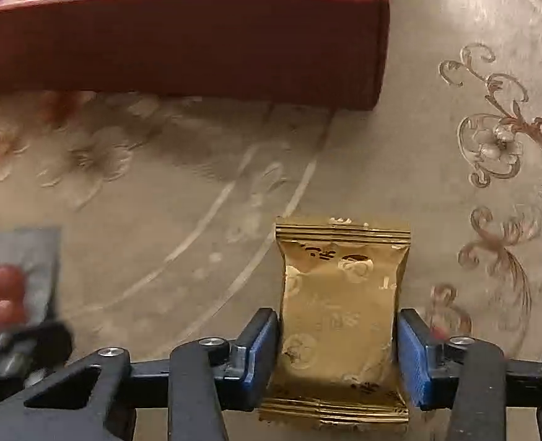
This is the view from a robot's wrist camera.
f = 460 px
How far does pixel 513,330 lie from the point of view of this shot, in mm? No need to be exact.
roughly 161 mm
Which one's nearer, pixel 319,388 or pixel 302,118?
pixel 319,388
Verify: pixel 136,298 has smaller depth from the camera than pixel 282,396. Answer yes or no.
no
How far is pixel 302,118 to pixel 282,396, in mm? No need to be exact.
roughly 133 mm
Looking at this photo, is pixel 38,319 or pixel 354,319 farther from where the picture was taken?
pixel 38,319
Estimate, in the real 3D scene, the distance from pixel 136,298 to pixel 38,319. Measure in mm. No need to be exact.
roughly 52 mm
